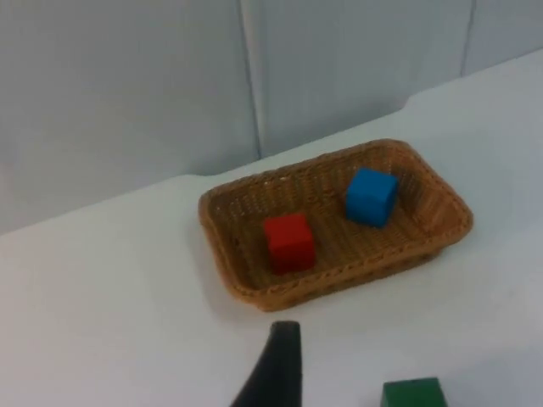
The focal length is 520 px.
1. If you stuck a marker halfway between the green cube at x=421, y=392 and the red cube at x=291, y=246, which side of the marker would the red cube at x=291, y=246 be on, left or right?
left
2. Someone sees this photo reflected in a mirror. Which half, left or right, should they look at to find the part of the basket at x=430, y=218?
left
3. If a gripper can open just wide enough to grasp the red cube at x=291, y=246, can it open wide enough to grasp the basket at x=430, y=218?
no
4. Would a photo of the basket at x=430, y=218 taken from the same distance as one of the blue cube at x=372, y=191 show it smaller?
no
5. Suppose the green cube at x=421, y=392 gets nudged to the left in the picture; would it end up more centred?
yes
